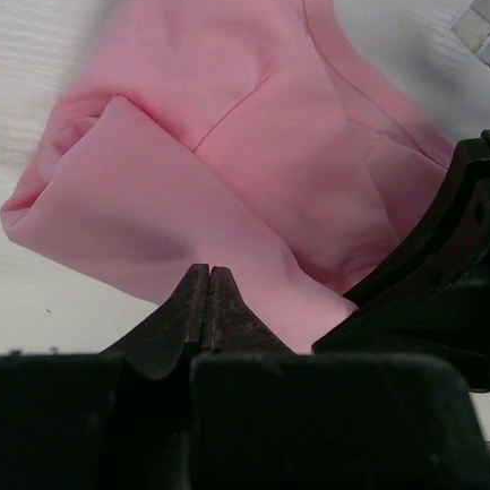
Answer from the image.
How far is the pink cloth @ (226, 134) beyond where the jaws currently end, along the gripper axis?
0.083 m
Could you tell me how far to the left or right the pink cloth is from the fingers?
0.005 m right
